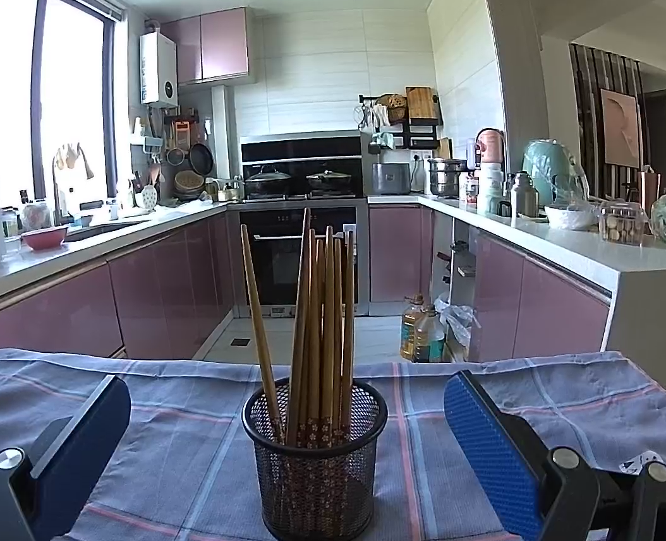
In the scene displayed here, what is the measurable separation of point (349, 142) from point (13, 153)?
2157mm

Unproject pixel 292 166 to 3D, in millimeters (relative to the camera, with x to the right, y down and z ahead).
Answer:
(-271, -724, 2637)

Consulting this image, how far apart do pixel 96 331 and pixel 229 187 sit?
6.116ft

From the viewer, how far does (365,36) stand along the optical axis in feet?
8.518

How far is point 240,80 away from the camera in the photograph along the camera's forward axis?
2579 millimetres

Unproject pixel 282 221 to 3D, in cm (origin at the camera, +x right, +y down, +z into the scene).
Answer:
(-31.7, -30.6, 241.6)

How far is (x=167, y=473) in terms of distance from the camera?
0.270 m

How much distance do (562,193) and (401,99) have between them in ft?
5.360

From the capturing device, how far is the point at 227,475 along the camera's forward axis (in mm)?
278

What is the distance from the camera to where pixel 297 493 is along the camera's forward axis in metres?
0.198

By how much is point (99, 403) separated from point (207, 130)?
119.59 inches

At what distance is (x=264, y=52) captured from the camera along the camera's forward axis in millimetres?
2637

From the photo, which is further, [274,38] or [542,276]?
[274,38]

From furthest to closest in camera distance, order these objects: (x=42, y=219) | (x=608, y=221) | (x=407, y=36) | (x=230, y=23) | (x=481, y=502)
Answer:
(x=407, y=36) > (x=230, y=23) > (x=42, y=219) > (x=608, y=221) > (x=481, y=502)

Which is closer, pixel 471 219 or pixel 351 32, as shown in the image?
pixel 471 219

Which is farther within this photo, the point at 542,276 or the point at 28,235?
the point at 28,235

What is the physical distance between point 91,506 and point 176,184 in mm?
2719

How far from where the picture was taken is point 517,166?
165.7cm

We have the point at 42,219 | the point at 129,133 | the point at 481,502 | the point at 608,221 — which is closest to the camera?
the point at 481,502

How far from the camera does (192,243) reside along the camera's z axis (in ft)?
6.207

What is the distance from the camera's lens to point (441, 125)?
2.712 meters

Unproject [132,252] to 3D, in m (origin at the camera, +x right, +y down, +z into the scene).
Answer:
(-0.706, -0.066, 1.243)

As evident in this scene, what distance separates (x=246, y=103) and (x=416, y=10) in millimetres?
1566
